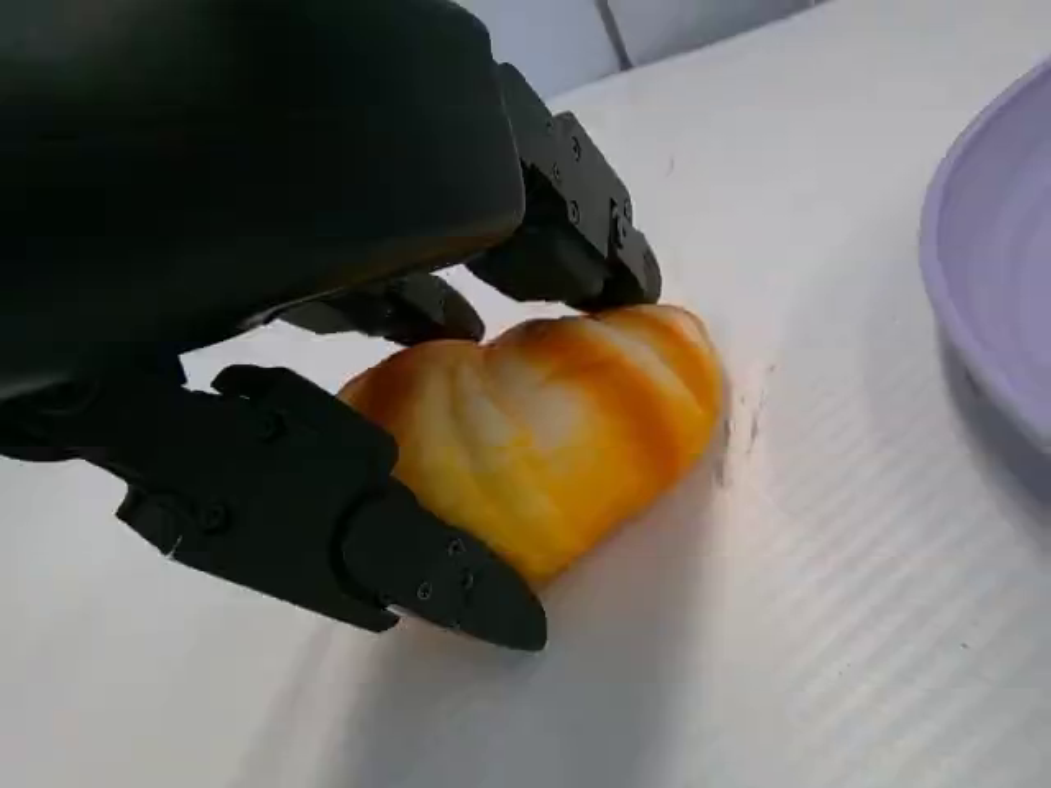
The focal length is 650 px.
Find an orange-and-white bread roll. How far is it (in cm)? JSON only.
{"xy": [542, 435], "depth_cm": 13.4}
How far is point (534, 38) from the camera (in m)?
0.427
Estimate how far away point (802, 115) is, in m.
0.280
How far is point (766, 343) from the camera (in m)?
0.188
